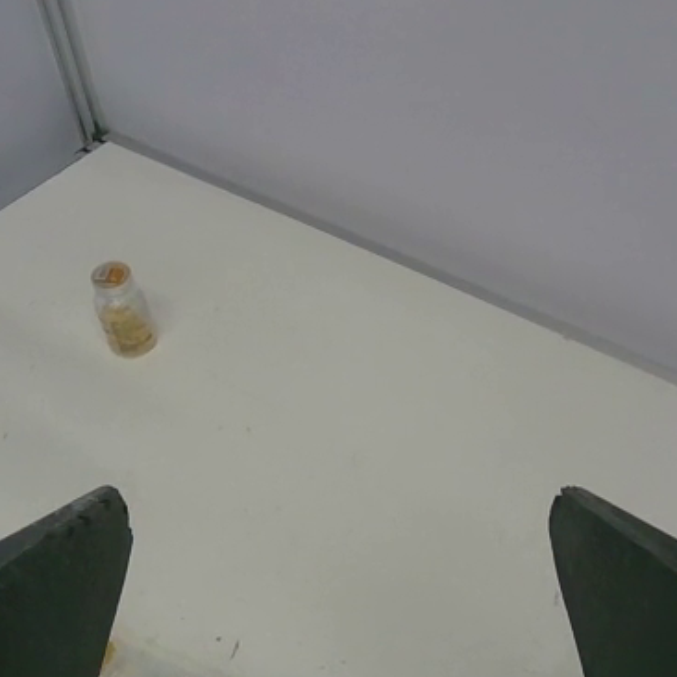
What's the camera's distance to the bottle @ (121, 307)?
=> 710mm
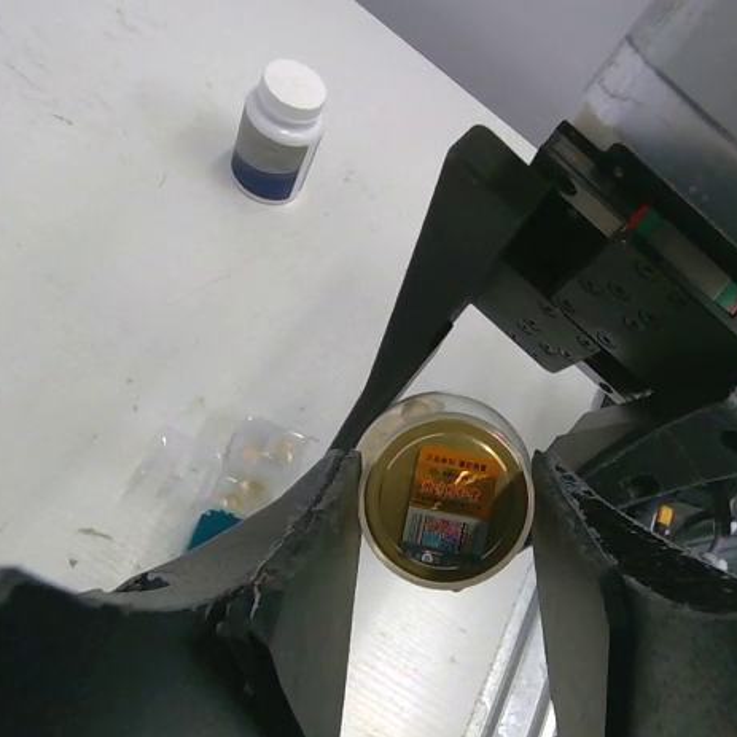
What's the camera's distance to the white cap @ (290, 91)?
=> 370mm
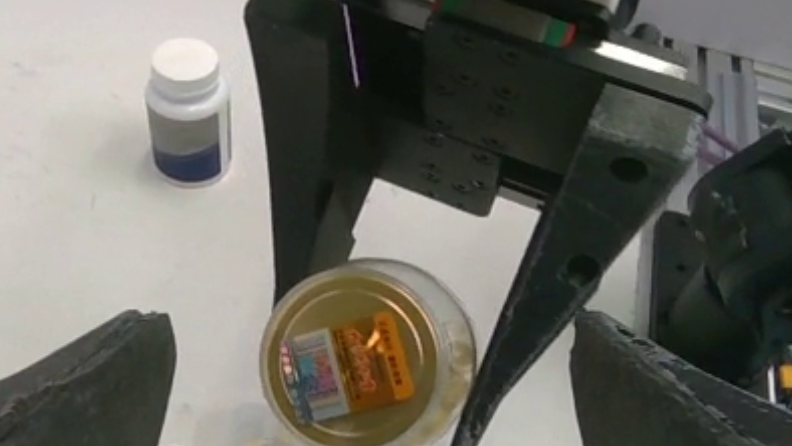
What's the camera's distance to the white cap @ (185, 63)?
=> 455mm
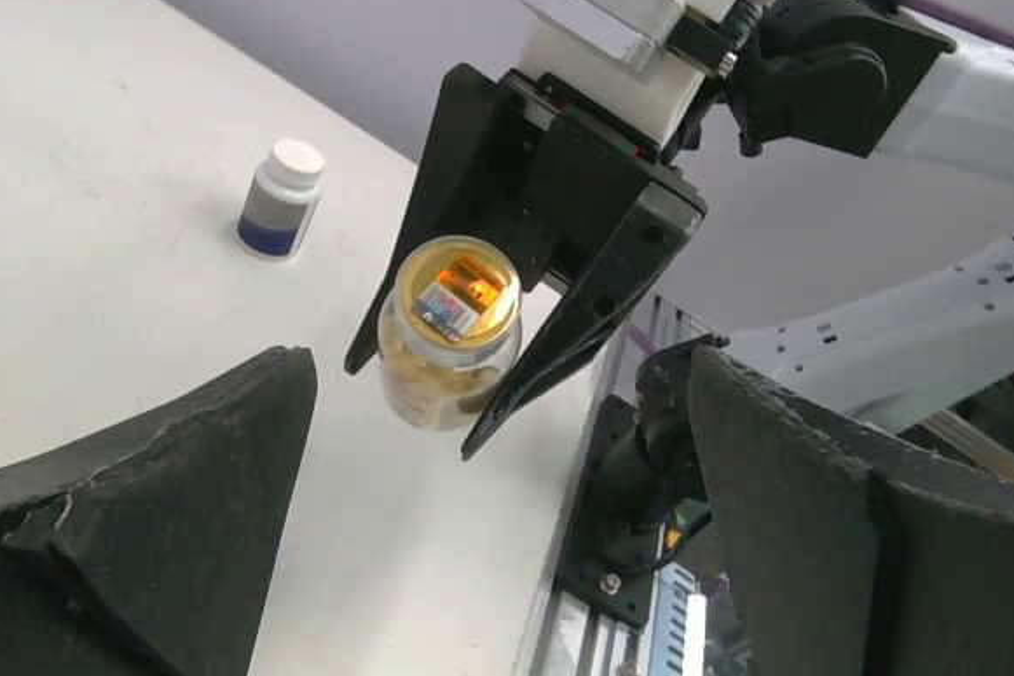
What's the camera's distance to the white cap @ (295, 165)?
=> 491mm
